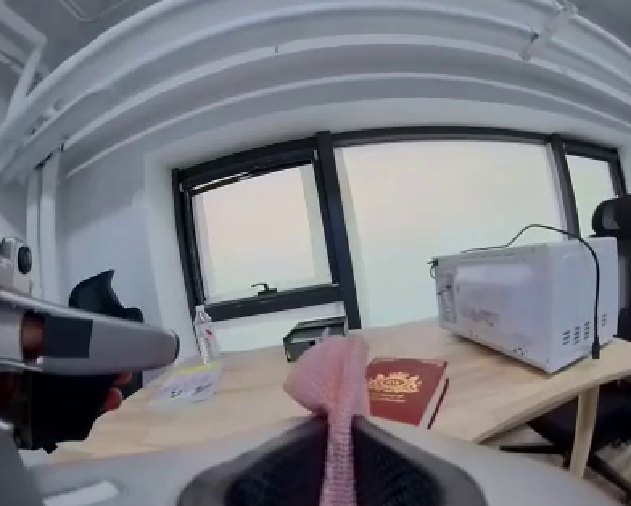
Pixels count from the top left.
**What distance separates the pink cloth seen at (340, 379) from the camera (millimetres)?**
Approximately 99 millimetres.

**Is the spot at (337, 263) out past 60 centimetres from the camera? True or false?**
True.

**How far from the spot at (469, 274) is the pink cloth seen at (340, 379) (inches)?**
Roughly 22.3 inches in a straight line.

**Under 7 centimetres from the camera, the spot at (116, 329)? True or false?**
False.

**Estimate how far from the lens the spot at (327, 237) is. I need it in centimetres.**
Close to 136.2 centimetres.

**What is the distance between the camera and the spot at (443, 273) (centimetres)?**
Close to 68.6 centimetres.

